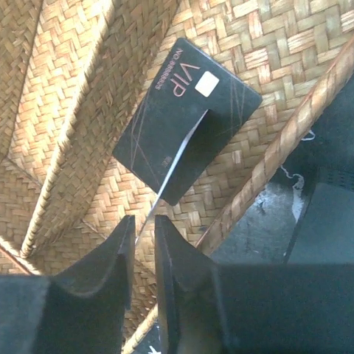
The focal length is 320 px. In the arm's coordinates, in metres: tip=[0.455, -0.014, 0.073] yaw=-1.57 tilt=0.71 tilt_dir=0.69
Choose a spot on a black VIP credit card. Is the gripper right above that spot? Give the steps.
Black VIP credit card: at (160, 103)
Spot straight below the gripper: (186, 185)
Offset right in the picture ≈ -0.017 m
Offset up in the picture ≈ 0.047 m
Picture right, in the arm's axes = (cos(yaw), sin(yaw)) = (cos(-1.57), sin(-1.57)) = (0.001, -1.000)
Picture up, in the arm's axes = (-sin(yaw), cos(yaw)) = (1.000, 0.001)
Move = offset right × picture right + offset up × picture up = -0.017 × (0.001, -1.000) + 0.047 × (1.000, 0.001) = (0.047, 0.017) m
Goal = tip + move = (0.455, -0.014) + (0.047, 0.017) = (0.502, 0.003) m
Distance to move = √(0.047² + 0.017²) = 0.050 m
Lined up (within 0.02 m)? 0.050 ≥ 0.02, so no
